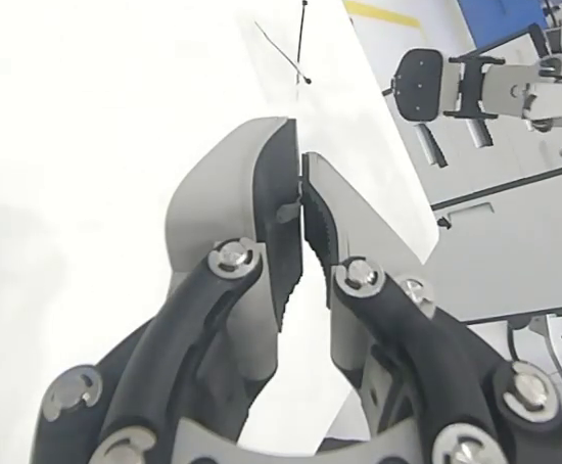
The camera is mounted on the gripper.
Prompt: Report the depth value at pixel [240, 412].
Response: 10.5 cm

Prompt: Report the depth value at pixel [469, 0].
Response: 352.8 cm

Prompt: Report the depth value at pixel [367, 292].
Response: 9.2 cm

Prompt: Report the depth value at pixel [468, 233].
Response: 105.7 cm

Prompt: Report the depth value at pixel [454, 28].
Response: 360.4 cm

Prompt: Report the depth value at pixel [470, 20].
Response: 359.0 cm

